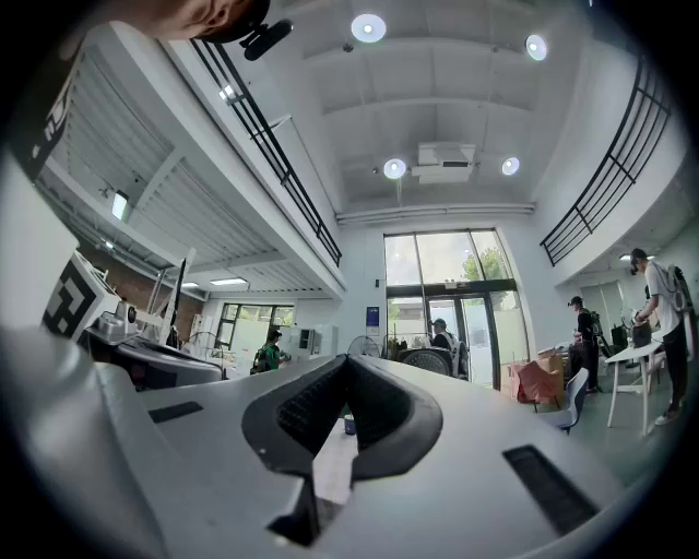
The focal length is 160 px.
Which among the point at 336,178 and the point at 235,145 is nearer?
the point at 235,145

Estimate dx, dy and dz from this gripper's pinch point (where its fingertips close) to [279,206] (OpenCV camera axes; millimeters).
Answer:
(-845, -898, 1723)

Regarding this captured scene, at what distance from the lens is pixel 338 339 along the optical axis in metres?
3.630

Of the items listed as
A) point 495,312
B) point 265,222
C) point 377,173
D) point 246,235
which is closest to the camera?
point 265,222

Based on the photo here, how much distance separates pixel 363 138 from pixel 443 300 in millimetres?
4433

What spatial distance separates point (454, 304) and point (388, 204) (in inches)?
131.80

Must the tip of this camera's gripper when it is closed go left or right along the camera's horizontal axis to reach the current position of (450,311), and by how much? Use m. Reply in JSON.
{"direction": "right", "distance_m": 2.402}

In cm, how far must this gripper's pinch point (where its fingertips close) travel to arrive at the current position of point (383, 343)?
360.4

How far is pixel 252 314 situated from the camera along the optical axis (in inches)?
189.00

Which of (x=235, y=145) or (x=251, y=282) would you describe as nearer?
(x=235, y=145)

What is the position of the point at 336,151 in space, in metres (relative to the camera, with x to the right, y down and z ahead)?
(-0.320, -3.245, 3.668)

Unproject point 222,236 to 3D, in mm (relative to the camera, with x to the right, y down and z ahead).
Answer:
(-2065, -652, 2258)

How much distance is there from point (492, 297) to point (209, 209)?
5824 millimetres

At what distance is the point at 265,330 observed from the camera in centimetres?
443.5

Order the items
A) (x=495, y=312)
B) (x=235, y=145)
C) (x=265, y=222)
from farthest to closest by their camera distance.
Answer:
1. (x=495, y=312)
2. (x=265, y=222)
3. (x=235, y=145)

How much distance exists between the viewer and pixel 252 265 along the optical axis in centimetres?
268.9

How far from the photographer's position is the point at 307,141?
3025 millimetres

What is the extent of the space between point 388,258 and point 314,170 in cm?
295.1

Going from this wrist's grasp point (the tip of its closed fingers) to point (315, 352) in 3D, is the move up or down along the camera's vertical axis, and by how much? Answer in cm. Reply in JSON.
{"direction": "down", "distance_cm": 155.8}

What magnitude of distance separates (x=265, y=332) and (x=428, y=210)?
579.6 cm

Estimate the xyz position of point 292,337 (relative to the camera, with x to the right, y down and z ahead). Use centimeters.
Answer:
(-128.2, 138.3, 346.7)

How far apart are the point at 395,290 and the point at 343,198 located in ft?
10.274

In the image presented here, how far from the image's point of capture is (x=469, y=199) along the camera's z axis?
424.7 cm

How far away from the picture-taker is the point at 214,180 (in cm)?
114.5

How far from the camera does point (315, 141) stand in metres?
3.169

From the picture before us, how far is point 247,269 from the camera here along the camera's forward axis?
10.690 ft

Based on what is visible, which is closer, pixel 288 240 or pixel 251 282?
pixel 288 240
